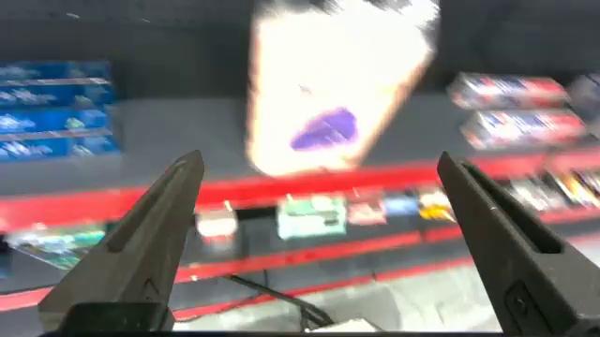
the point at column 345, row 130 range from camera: 366 mm.
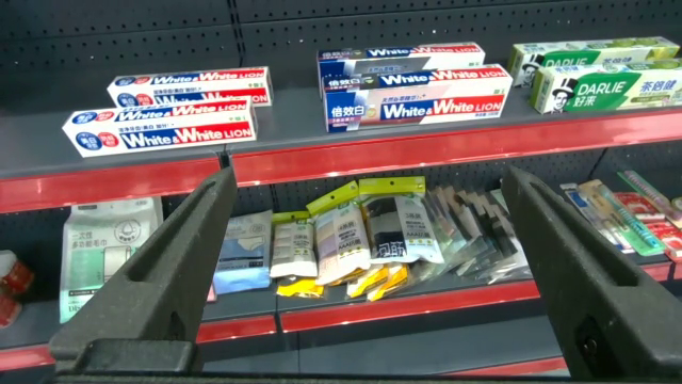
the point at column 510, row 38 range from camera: 662 mm.
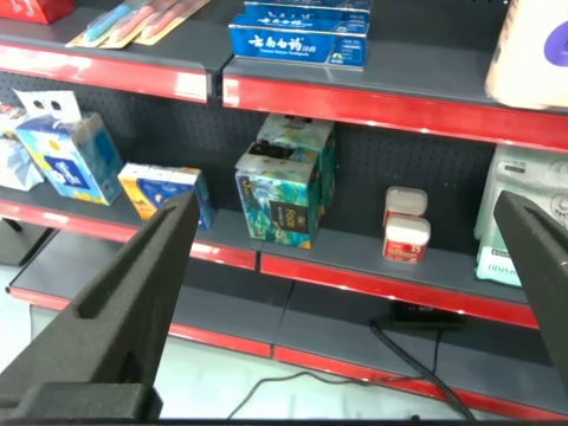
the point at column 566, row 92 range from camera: 405 mm.
